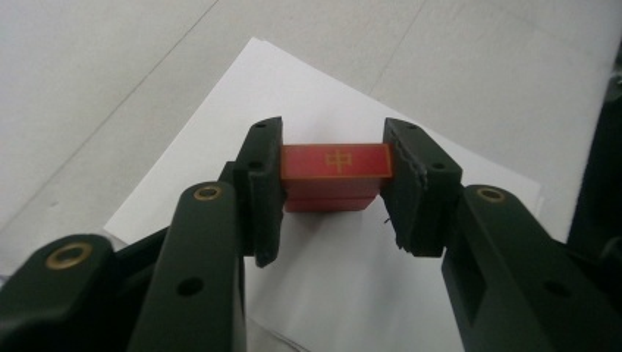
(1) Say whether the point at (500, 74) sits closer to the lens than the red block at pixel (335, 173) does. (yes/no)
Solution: no
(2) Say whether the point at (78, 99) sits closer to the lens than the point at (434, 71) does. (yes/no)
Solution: yes
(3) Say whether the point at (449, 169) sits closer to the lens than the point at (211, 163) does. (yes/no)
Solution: yes
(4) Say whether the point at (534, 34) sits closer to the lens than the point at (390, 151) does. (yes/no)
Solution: no
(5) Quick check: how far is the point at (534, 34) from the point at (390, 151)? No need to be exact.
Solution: 14 centimeters
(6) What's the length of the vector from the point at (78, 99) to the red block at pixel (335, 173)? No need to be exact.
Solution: 12 centimeters
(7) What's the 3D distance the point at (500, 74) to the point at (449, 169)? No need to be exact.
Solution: 12 centimeters
